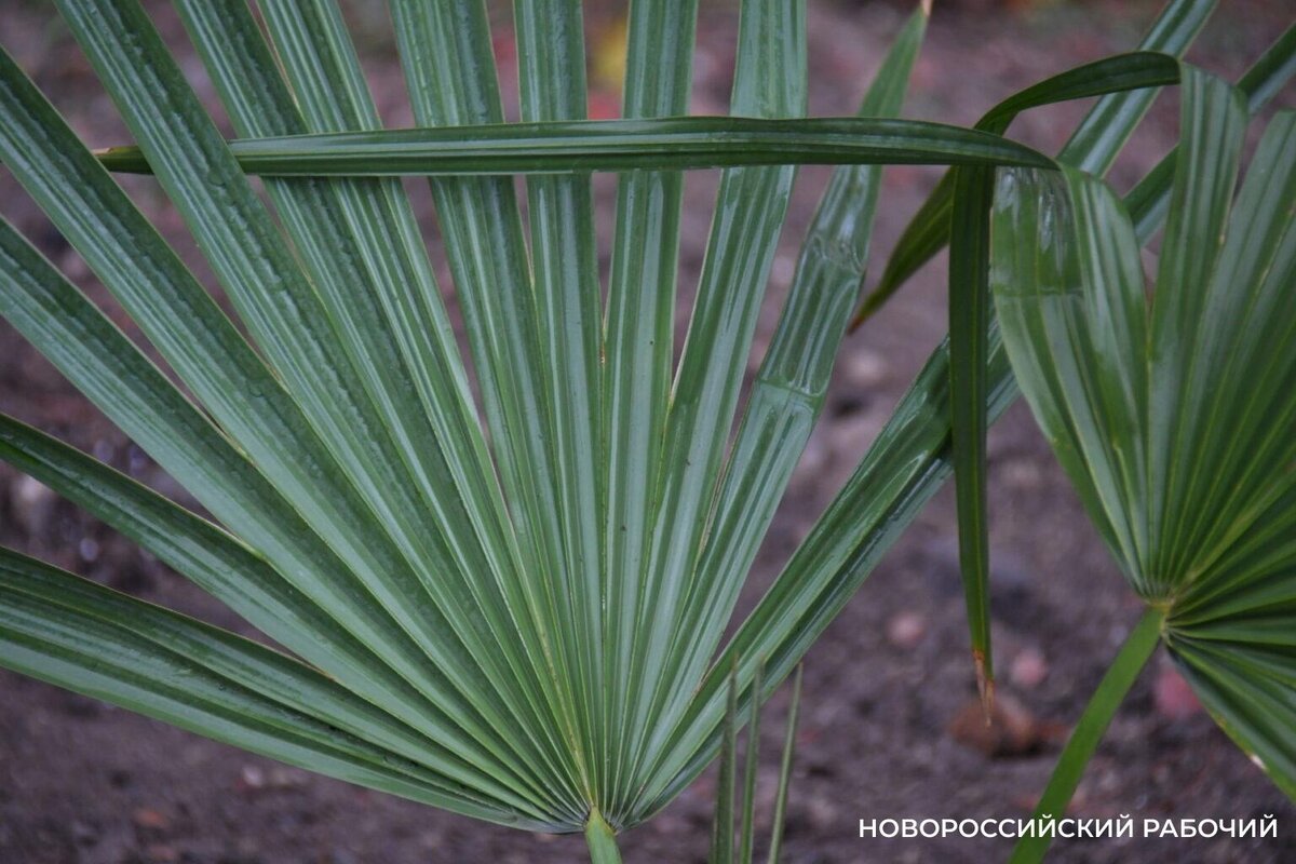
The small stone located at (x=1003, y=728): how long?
4.8 centimeters, roughly.

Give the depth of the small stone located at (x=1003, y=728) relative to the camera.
Around 73.5 centimeters.

